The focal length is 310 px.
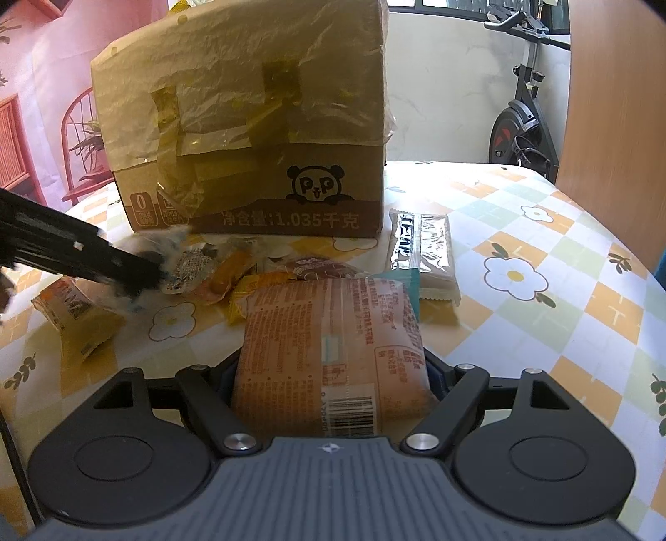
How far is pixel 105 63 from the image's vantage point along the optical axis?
7.48 inches

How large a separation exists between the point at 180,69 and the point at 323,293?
0.746 feet

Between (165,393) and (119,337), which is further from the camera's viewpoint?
(119,337)

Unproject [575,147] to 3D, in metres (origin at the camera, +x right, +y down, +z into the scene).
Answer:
(0.397, -0.208, 0.355)

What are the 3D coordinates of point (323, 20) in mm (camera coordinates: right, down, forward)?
(-5, -176, 160)

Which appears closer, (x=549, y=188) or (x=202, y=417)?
(x=202, y=417)

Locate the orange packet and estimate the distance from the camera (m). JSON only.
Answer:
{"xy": [333, 350], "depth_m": 0.106}

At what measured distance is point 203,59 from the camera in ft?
0.617

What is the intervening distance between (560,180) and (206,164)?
546mm

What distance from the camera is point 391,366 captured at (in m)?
0.100

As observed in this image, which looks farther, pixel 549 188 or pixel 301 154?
pixel 549 188

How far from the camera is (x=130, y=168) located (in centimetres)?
26.6

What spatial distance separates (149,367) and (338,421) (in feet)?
0.466

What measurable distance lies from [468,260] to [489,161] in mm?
1435

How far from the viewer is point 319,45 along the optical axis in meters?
0.173

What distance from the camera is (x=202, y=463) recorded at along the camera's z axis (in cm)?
4.7

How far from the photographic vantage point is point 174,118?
0.732ft

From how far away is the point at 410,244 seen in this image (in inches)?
8.84
